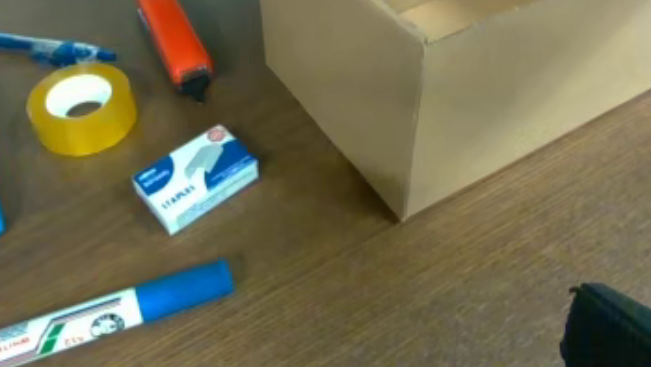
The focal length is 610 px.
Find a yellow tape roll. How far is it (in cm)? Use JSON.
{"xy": [88, 82], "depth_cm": 33.1}
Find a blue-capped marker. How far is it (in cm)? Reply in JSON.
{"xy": [26, 341], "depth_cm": 22.9}
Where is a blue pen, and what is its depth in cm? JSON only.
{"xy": [64, 53], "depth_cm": 36.7}
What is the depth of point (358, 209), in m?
0.281
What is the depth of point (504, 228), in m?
0.268
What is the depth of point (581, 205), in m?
0.274
